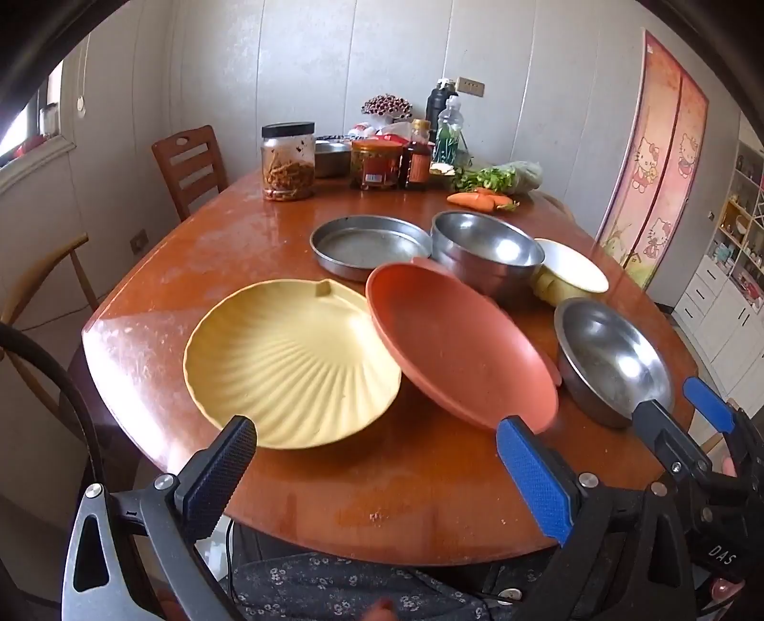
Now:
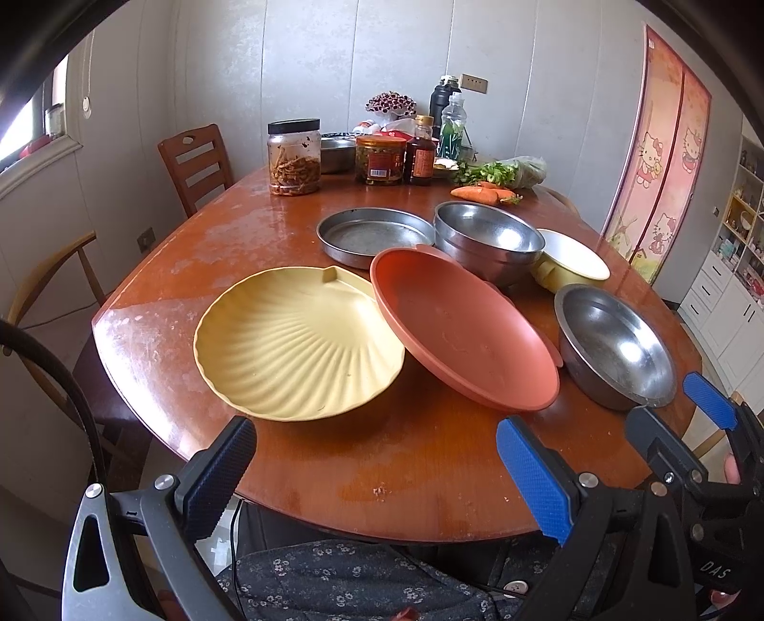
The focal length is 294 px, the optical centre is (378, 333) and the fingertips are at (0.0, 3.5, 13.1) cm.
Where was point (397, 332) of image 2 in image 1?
[393, 354]
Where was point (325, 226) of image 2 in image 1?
[319, 234]
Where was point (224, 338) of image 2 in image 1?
[215, 356]
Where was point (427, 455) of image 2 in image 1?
[424, 479]
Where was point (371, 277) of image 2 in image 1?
[366, 293]
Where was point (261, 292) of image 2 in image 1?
[253, 306]
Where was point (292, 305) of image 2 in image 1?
[285, 321]
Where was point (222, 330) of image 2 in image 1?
[213, 346]
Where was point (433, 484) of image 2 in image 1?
[430, 508]
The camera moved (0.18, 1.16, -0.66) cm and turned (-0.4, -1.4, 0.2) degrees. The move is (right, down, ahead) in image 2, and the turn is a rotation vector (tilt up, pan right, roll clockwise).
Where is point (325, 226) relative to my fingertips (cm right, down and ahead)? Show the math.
Match in image 1: (319, 234)
Lens distortion: small
Corrected for the turn = (319, 234) rotated by (0.4, 1.4, -0.2) degrees = (326, 232)
Disparity in y = 232 − 226 = 6 px, too small to triangulate
Depth ≈ 33.4 cm
Right of the camera ≈ -6.4 cm
Down from the camera ≈ -13.0 cm
From the fingertips = (right, down, depth) − fingertips = (-6.4, -13.0, 33.4) − (0.0, 3.5, 13.1) = (-6.4, -16.5, 20.3) cm
If I closed now, would that point be between the fingertips? no
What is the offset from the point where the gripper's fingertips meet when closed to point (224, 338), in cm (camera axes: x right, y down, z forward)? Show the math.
Match in image 1: (215, 356)
Lens distortion: too large to triangulate
Depth ≈ 19.8 cm
Right of the camera ≈ -11.5 cm
Down from the camera ≈ 0.4 cm
From the fingertips = (right, down, depth) − fingertips = (-11.5, 0.4, 19.8) − (0.0, 3.5, 13.1) = (-11.5, -3.1, 6.7) cm
If I closed now, would that point be between the fingertips? no
